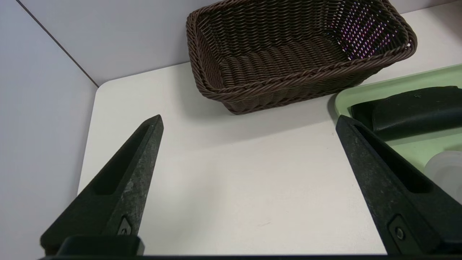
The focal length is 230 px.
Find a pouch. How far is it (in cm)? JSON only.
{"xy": [411, 112], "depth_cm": 31.3}
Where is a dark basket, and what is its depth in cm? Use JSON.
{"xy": [296, 54], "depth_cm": 43.9}
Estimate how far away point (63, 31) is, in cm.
38.8
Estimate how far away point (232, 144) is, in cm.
37.1
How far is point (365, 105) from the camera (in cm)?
34.9
